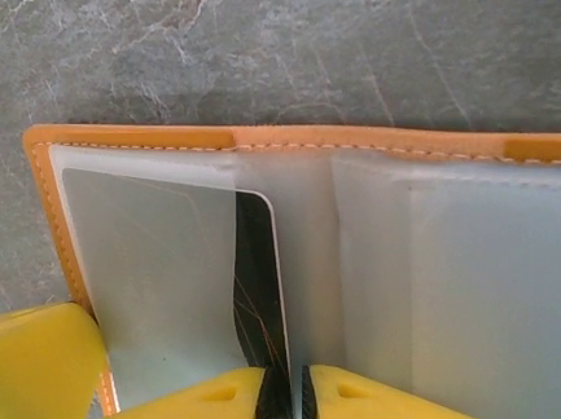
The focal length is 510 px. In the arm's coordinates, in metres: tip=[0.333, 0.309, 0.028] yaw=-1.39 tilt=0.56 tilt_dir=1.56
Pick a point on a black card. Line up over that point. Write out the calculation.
Black card: at (259, 281)
Spot straight below the gripper: (304, 368)
Error right in the image: about -0.010 m
Error up in the image: about 0.016 m
Image right, in the arm's axes = (cos(yaw), sin(yaw)) = (cos(-1.39), sin(-1.39)) = (0.180, -0.984)
Image up, in the arm's axes = (-sin(yaw), cos(yaw)) = (0.984, 0.180)
Move = error right * image right + error up * image up = -0.010 * (0.180, -0.984) + 0.016 * (0.984, 0.180) = (0.014, 0.013) m
New position = tip + move = (0.333, 0.309) + (0.014, 0.013) = (0.347, 0.322) m
Distance to move = sqrt(0.014^2 + 0.013^2) = 0.019 m
Lined up to begin with (within 0.02 m)? 0.019 < 0.02, so yes
